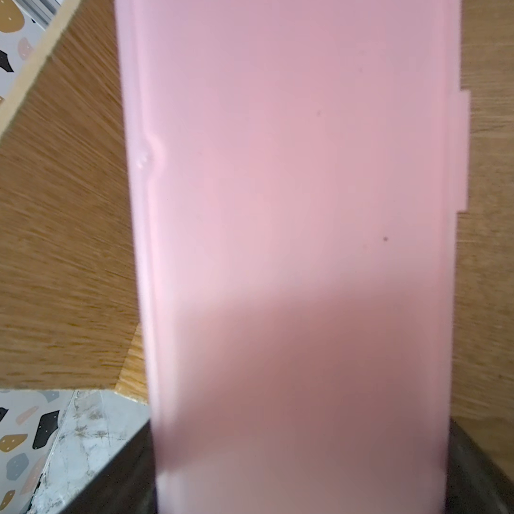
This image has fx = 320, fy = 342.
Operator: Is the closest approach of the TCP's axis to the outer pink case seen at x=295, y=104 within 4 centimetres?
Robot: no
